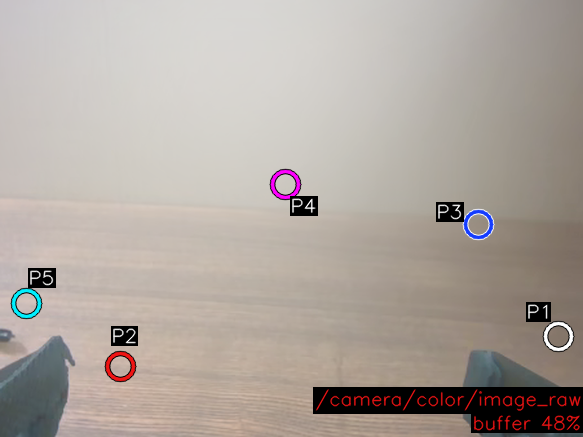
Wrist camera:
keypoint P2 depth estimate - 333 mm
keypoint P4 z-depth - 618 mm
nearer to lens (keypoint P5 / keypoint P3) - keypoint P5
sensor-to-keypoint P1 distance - 407 mm
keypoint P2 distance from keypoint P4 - 356 mm
